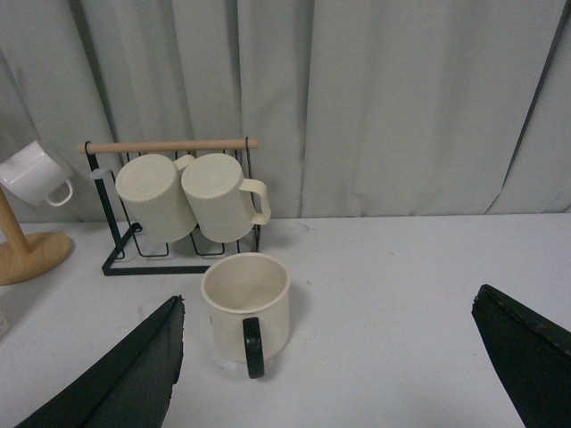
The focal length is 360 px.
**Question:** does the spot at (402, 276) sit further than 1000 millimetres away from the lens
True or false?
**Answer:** false

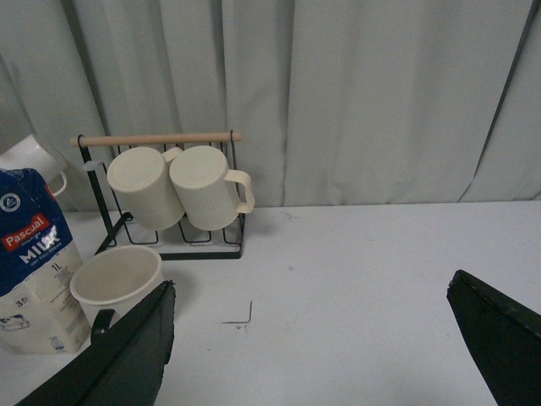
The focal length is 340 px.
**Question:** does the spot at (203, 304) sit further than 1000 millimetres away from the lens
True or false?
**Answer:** false

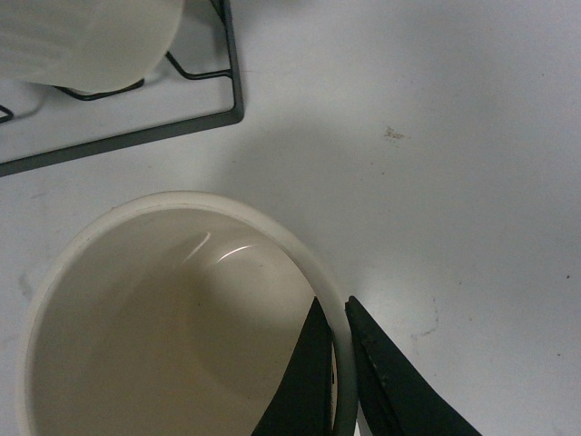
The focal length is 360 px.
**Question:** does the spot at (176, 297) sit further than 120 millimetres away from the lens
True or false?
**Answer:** true

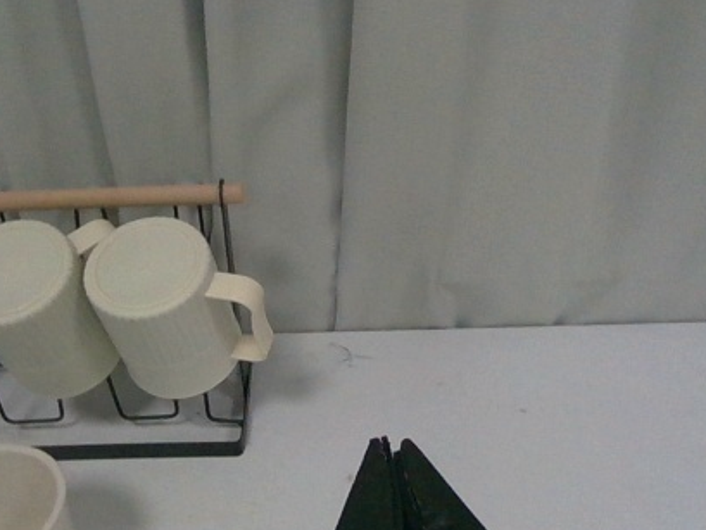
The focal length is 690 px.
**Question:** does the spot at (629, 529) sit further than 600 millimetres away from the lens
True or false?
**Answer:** false

